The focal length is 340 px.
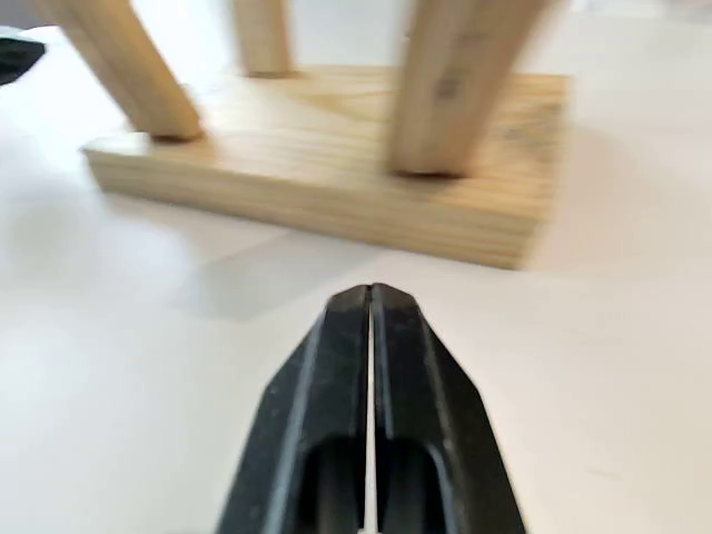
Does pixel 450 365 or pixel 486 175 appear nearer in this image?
pixel 450 365

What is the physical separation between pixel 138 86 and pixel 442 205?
0.168m

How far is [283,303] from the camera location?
0.146 meters

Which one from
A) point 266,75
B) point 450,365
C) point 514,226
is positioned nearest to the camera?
point 450,365

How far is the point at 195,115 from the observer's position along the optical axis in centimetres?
19.3

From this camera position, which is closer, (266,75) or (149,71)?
(149,71)

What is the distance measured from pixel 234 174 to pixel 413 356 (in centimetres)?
14.8

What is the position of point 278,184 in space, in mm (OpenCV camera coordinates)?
(-40, -49, 165)

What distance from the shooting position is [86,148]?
20.0 centimetres

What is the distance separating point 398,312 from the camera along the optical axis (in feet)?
0.250

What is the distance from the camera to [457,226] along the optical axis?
0.146m

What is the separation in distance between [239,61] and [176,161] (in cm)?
13.4

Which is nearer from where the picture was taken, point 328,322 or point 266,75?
point 328,322

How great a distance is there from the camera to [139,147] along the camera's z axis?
0.195m

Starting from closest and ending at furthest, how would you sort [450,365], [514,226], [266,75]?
[450,365], [514,226], [266,75]

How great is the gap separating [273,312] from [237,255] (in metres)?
0.044

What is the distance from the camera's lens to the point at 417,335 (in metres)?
0.070

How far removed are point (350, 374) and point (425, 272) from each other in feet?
0.320

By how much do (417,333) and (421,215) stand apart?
8.9 cm

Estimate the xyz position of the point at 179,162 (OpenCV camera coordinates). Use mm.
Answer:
(-97, -65, 182)

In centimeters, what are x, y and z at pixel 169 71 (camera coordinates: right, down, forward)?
(-10.0, -11.1, 17.6)

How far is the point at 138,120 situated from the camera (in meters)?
0.193

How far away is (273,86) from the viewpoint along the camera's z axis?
25.5 cm
